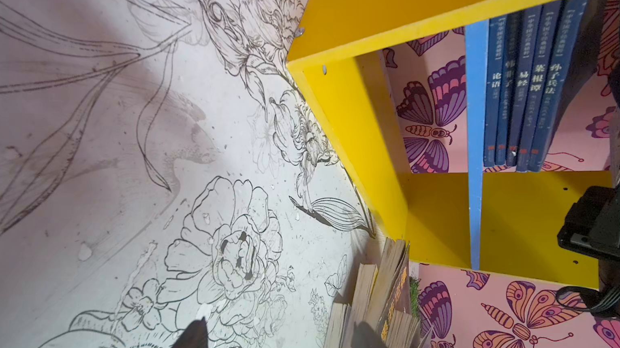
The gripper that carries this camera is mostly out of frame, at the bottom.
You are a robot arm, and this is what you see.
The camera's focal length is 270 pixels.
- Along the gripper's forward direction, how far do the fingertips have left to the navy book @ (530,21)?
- About 13.5 centimeters
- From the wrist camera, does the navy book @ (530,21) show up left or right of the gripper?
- Right
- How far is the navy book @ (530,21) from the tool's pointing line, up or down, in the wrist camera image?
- Up 9.6 centimeters
